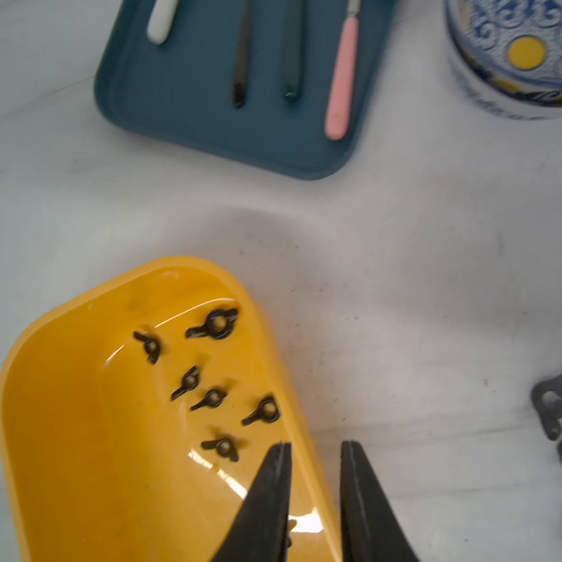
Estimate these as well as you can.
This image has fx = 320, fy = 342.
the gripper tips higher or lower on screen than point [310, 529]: higher
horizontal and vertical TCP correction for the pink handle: 16 mm right, 115 mm up
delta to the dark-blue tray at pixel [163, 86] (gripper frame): 133 mm left, 106 mm up, 241 mm forward
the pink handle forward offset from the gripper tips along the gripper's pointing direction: 207 mm
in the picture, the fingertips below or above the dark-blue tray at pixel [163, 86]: below
